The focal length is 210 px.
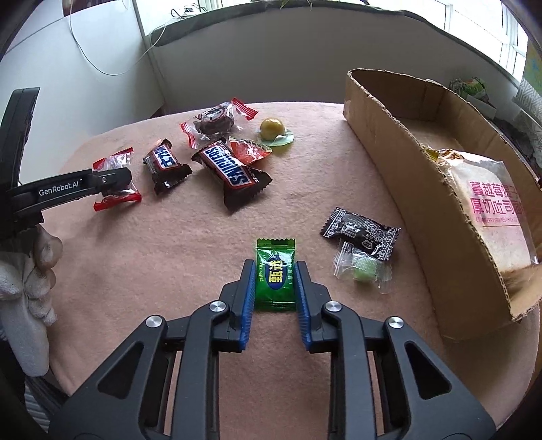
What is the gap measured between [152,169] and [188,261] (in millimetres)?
106

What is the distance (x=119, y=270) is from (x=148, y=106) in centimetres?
73.3

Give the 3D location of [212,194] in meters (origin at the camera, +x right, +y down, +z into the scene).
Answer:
(-0.051, -0.017, 0.175)

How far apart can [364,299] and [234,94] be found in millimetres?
753

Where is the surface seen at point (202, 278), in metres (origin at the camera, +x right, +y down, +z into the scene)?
(-0.047, 0.044, 0.130)

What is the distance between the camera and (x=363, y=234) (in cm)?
12.8

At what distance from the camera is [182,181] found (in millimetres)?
190

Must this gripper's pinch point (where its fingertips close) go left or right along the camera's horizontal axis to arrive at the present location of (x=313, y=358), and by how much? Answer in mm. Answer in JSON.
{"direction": "right", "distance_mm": 22}

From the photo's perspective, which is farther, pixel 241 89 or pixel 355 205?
pixel 241 89

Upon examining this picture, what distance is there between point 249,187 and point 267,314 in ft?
0.31

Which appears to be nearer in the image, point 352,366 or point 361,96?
point 352,366

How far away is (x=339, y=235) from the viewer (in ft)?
0.44

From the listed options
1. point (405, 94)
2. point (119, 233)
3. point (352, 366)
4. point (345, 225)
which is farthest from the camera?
point (405, 94)

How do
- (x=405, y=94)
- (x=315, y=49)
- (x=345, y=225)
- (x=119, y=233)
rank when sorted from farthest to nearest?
1. (x=315, y=49)
2. (x=405, y=94)
3. (x=119, y=233)
4. (x=345, y=225)

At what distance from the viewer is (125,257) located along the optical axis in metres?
0.14

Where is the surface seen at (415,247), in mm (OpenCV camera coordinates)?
(102, 24, 122)

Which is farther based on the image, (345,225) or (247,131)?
(247,131)

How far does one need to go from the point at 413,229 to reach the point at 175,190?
20.3 cm

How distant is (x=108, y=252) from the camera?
147mm

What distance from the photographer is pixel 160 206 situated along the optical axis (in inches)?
6.82

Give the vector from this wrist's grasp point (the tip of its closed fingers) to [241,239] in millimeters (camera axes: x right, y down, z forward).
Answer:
(-23, -18, 17)

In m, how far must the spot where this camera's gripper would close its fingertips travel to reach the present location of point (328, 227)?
0.05

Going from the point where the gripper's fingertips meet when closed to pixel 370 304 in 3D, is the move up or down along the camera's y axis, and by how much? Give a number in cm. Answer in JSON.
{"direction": "down", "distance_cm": 1.9}

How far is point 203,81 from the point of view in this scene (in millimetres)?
613

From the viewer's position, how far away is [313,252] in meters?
0.14

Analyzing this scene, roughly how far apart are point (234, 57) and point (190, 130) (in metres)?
0.53

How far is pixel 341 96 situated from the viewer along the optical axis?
24.25 inches
